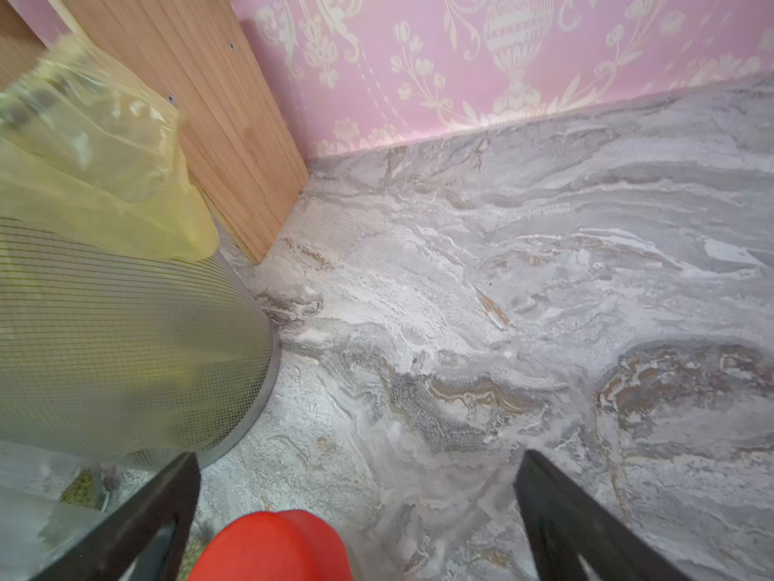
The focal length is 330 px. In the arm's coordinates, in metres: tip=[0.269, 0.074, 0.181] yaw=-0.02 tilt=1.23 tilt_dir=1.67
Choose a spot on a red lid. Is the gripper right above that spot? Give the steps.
Red lid: pixel (287, 545)
Going straight down, the gripper lands at: (437, 549)
Offset right in the picture: about -0.040 m
Offset up in the picture: about -0.012 m
Picture right, in the arm's axes = (cos(yaw), sin(yaw)) = (cos(-0.02), sin(-0.02)) = (1.000, -0.020)
Picture up, in the arm's axes = (-sin(yaw), cos(yaw)) = (0.020, 1.000)
Move = offset right * picture right + offset up * picture up = -0.040 * (1.000, -0.020) + (-0.012) * (0.020, 1.000) = (-0.040, -0.011) m
Goal = tip + move = (0.269, 0.074) + (-0.040, -0.011) = (0.229, 0.063) m
Distance to move = sqrt((-0.040)^2 + (-0.011)^2) = 0.041 m
Lined up (within 0.02 m)? 0.041 >= 0.02, so no
